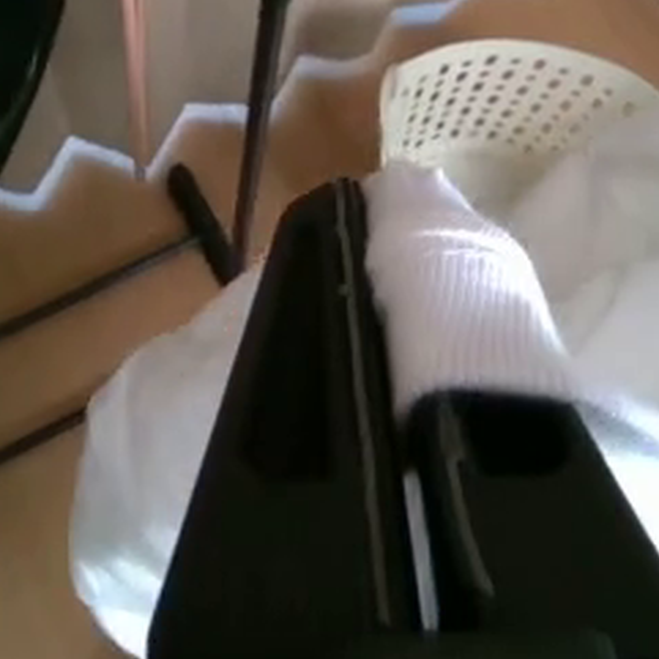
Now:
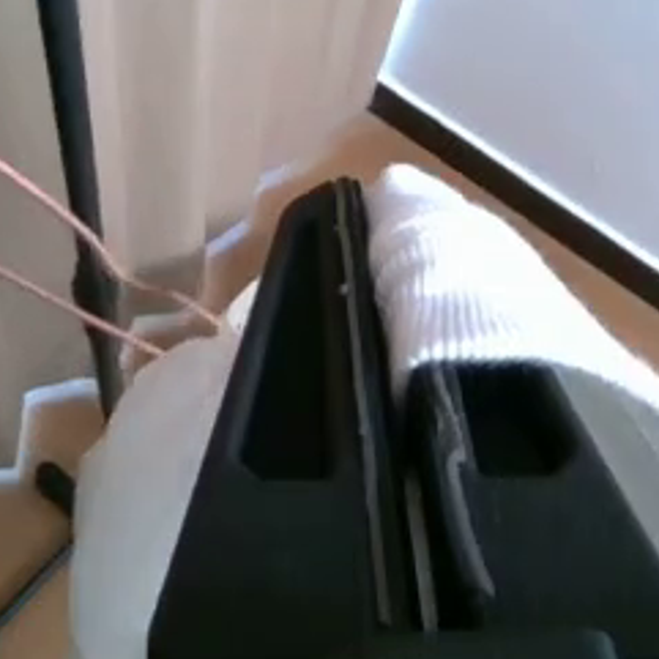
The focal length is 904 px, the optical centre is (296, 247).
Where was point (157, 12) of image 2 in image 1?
out of view
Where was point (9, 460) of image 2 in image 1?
[146, 157]
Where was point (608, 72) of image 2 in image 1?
out of view
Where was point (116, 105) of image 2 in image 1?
out of view
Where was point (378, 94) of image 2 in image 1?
out of view
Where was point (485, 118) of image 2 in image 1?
out of view
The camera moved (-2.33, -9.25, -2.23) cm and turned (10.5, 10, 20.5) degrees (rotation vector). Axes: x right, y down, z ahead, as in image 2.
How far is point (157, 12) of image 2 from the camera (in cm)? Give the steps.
In image 1: out of view, so can't triangulate
Depth by eye ≈ 100.2 cm
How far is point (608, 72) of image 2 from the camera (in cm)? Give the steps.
In image 1: out of view, so can't triangulate
Depth by eye ≈ 146.4 cm
